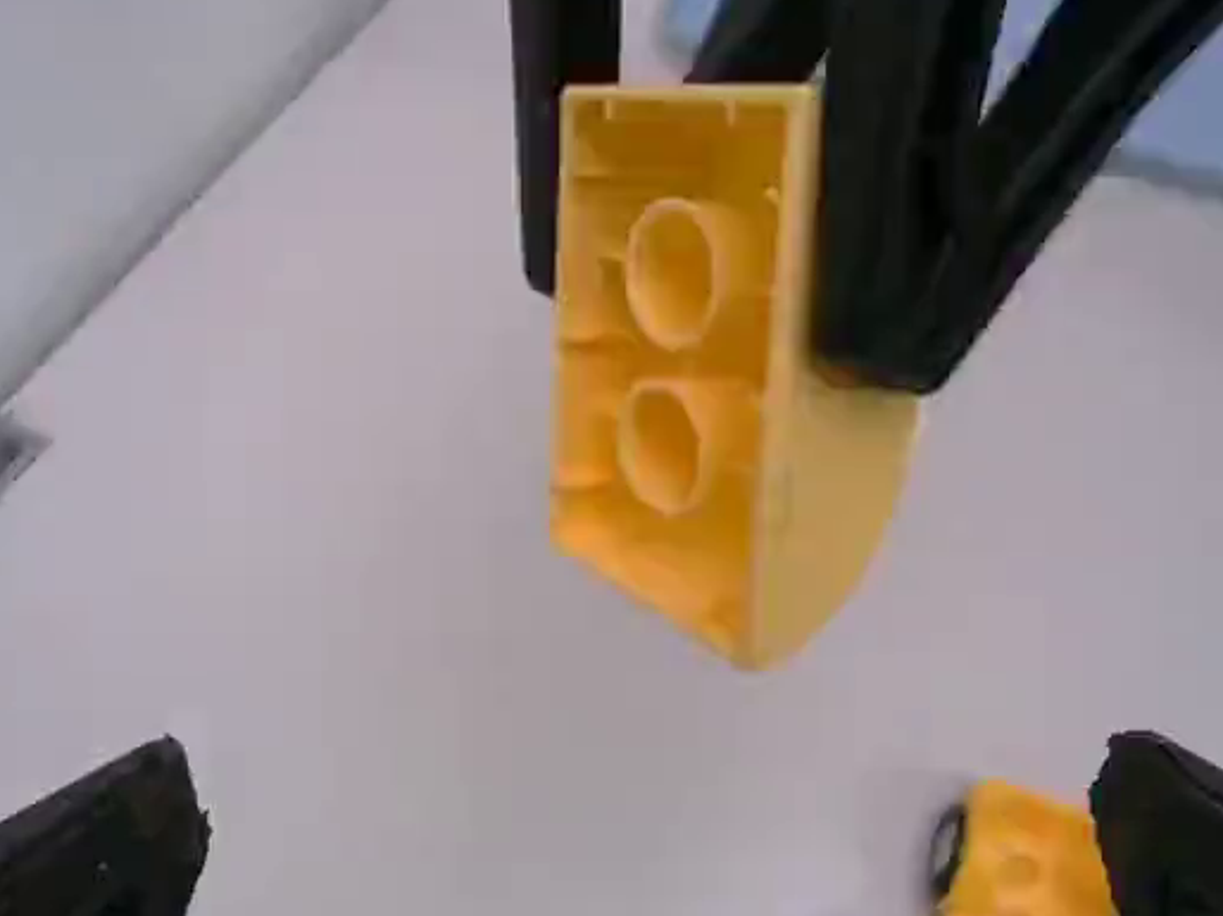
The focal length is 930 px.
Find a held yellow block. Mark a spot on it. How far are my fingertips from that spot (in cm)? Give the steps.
Where the fingertips would meet: pixel (650, 788), depth ≈ 9.5 cm
Held yellow block: pixel (674, 362), depth ≈ 8.3 cm
Forward = object depth - fingertip depth = 8.3 - 9.5 = -1.2 cm
Right of the fingertips ≈ 0.2 cm
Down from the fingertips ≈ -4.2 cm
Total distance = √(forward² + right² + down²) = √((-1.2)² + 0.2² + (-4.2)²) = 4.4 cm
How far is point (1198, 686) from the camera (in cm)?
32.0
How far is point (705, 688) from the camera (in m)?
0.32
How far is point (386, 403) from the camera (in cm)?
39.0
